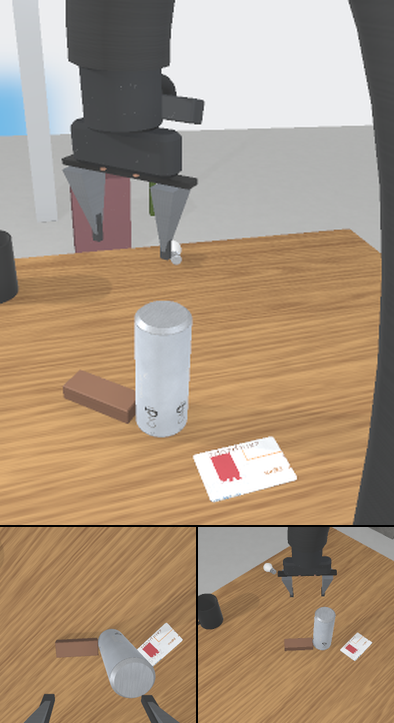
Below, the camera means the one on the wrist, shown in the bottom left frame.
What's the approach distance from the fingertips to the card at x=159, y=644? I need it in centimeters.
18.4 cm along the approach axis.
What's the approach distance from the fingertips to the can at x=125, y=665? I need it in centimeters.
4.8 cm along the approach axis.
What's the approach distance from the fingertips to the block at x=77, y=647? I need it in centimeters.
16.1 cm along the approach axis.
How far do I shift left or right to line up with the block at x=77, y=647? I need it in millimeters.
26 mm left or so.
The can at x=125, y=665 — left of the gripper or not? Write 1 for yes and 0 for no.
0
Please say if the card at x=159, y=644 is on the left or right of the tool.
Right, I think.
